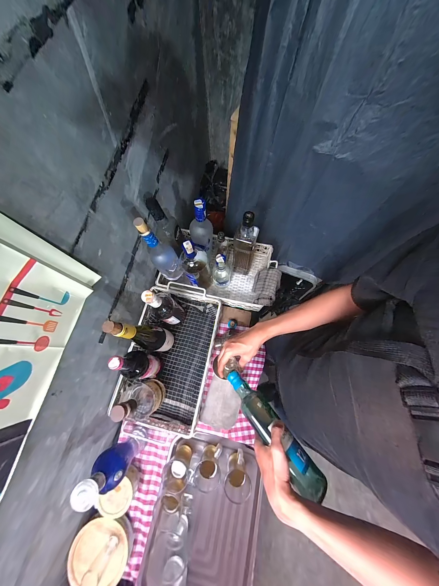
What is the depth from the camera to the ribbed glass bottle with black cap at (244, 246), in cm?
64.1
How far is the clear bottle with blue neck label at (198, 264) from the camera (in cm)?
63.8
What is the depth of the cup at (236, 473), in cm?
56.7
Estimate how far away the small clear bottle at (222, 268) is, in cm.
63.8
